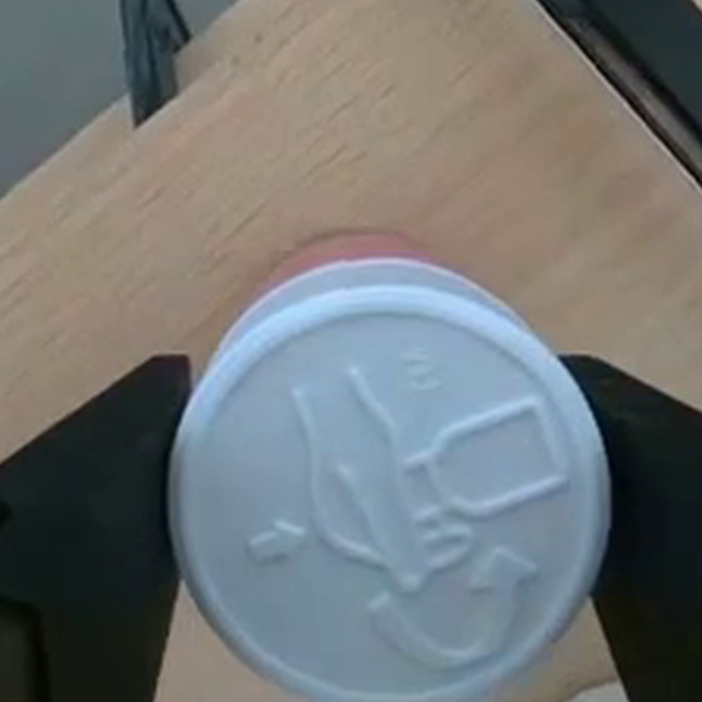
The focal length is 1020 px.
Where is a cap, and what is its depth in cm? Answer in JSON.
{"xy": [390, 465], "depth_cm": 8.9}
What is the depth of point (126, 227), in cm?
17.1
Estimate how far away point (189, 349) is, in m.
0.170
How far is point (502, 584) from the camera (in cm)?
8.8
